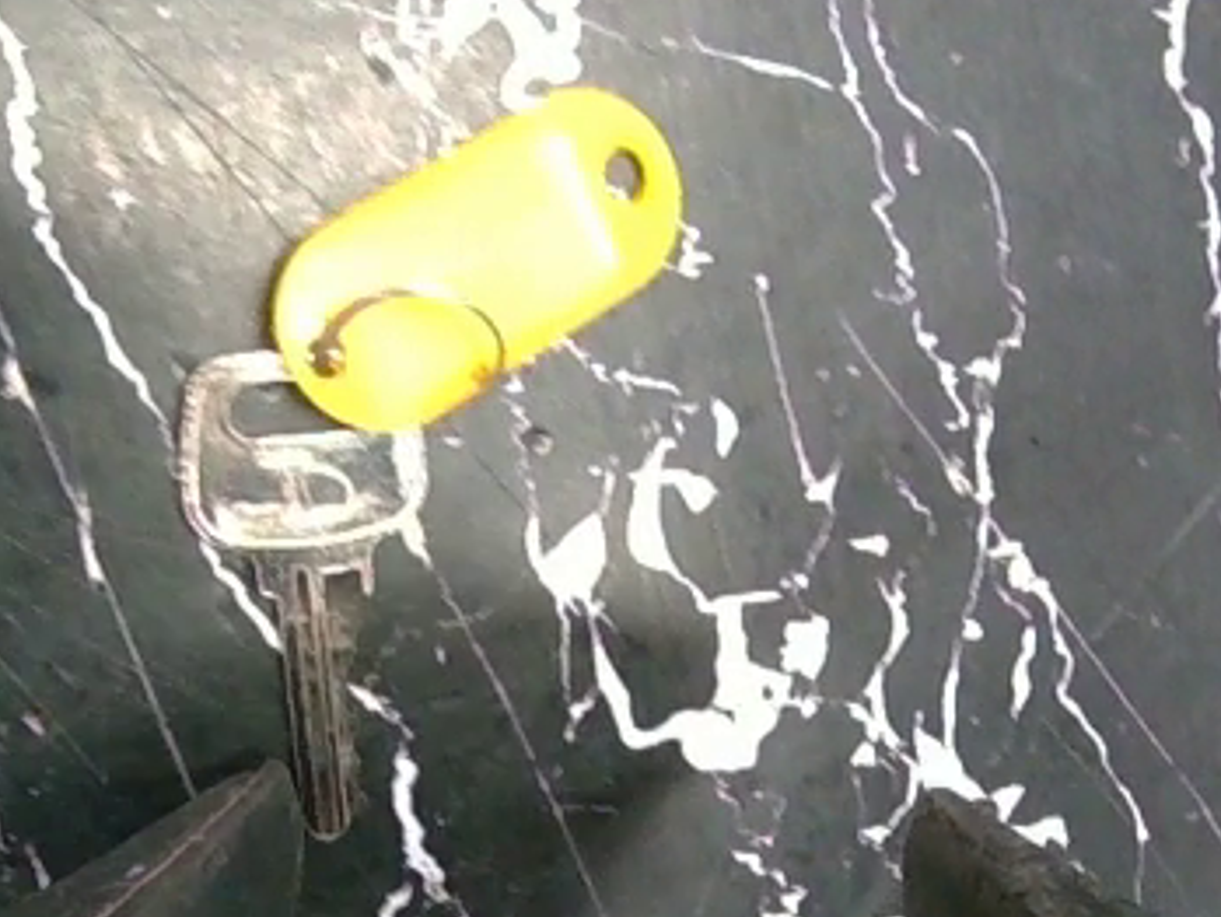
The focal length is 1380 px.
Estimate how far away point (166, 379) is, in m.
0.137
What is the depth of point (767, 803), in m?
0.177
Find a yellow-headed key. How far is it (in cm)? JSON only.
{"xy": [498, 250], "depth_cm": 13.8}
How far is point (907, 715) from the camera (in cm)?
18.3
